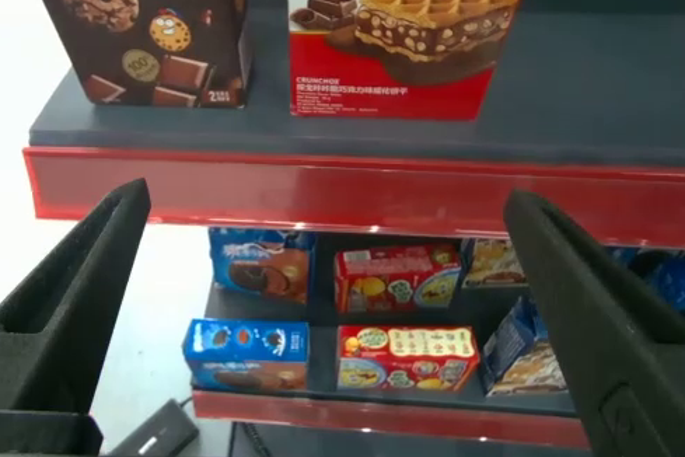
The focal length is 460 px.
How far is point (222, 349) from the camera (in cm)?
51.6
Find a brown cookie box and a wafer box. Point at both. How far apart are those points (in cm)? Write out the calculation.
Brown cookie box: at (147, 23), depth ≈ 22.1 cm
Wafer box: at (399, 30), depth ≈ 20.6 cm
Difference across the image ≈ 11.9 cm
Depth difference = 22.1 - 20.6 = 1.5 cm
Straight-line distance = sqrt(difference across the image^2 + depth difference^2) = sqrt(11.9^2 + 1.5^2) = 12.0 cm
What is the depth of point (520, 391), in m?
0.553
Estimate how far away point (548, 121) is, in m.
0.239
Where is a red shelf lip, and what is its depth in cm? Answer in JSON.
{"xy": [643, 206], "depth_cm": 22.7}
